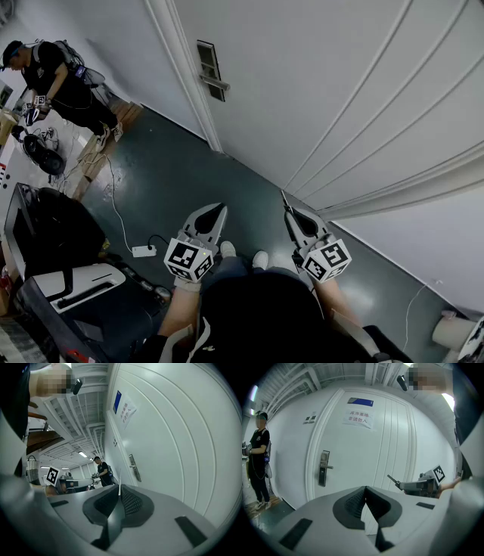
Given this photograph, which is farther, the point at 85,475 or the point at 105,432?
the point at 85,475

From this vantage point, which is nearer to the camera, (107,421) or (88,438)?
(107,421)

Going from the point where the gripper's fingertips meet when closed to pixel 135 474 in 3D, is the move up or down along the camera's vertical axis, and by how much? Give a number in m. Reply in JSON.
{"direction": "down", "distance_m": 0.155}

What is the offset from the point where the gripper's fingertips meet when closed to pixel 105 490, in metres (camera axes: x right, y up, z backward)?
(-0.018, 0.001, 0.024)

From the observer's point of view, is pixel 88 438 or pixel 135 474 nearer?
pixel 135 474

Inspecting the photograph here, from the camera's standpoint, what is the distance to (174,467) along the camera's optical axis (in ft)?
0.819

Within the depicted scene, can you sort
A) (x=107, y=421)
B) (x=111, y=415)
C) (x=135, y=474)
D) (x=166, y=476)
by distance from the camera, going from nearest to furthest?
(x=166, y=476) < (x=135, y=474) < (x=111, y=415) < (x=107, y=421)

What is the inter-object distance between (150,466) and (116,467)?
4.046 feet

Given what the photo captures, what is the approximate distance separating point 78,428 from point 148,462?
1873 mm

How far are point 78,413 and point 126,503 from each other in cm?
184.3

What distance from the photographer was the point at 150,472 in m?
0.442

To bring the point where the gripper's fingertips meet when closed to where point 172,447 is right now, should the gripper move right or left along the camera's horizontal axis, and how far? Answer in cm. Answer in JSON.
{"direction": "right", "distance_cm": 27.2}

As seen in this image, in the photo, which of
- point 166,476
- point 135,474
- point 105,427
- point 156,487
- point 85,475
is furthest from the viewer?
point 85,475

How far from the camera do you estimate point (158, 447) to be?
12.47 inches

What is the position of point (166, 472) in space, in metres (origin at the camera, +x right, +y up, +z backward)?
(0.291, -0.095, -0.307)

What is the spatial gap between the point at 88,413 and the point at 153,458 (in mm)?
1793

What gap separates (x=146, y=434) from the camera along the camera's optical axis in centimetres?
37.0

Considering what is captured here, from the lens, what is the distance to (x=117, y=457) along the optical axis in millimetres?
1238

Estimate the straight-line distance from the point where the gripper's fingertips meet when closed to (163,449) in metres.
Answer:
0.330

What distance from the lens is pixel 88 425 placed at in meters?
1.236

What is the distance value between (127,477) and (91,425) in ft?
4.956

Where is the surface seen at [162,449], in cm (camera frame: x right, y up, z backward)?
(24.7, 4.7, -29.6)

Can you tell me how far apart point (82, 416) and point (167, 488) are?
206.4 centimetres

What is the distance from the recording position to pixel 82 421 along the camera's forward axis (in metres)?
1.307

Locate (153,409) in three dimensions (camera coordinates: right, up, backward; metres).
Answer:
(0.186, 0.282, -0.248)

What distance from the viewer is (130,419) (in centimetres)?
45.5

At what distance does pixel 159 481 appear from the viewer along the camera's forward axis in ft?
1.234
